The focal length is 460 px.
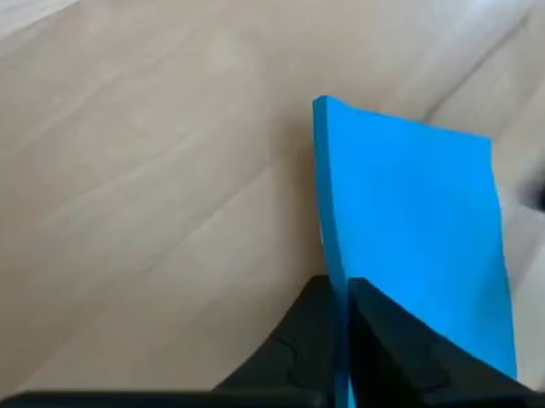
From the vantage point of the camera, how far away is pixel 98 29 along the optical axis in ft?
0.289

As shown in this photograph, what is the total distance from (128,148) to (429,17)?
0.100m

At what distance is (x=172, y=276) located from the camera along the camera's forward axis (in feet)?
0.302

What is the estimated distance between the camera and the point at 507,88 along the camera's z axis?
0.157 m

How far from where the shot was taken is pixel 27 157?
80 millimetres

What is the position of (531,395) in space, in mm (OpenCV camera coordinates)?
(20, 15, 34)

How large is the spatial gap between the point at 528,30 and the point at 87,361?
0.587 ft

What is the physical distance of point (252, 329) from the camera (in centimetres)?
10.1

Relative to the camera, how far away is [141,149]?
0.297 feet

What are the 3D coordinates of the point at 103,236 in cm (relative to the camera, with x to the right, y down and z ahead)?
(-3.1, 0.6, 8.6)

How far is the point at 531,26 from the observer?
16.8cm

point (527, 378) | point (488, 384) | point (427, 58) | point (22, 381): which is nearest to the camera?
point (488, 384)

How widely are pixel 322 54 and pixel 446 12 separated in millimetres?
54

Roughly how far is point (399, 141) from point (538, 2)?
0.328ft

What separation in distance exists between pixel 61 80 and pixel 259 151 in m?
0.042

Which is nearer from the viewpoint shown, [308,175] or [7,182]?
[7,182]

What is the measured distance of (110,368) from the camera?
0.278 ft

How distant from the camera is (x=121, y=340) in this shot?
0.282 ft

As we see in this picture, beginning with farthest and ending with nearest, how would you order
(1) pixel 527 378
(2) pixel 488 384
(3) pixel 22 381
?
(1) pixel 527 378 → (3) pixel 22 381 → (2) pixel 488 384

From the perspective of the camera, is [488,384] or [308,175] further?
[308,175]

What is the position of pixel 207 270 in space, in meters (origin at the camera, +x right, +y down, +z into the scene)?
(-0.014, 0.014, 0.096)

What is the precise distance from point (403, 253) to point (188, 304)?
62 mm
